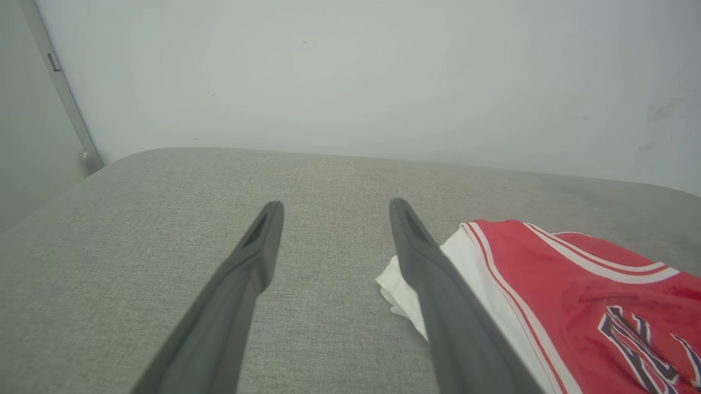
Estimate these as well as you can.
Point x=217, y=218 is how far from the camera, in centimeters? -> ~29.3 centimetres
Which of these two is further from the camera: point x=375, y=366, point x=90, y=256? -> point x=90, y=256
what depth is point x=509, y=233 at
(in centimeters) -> ~26.6 centimetres
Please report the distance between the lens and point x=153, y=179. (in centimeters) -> ~36.3 centimetres
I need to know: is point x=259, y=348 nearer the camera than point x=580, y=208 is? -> yes
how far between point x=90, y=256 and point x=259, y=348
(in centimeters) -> ~19.5 centimetres
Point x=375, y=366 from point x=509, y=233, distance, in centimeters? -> ~18.3 centimetres
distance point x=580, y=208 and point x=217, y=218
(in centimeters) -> ~47.5 centimetres
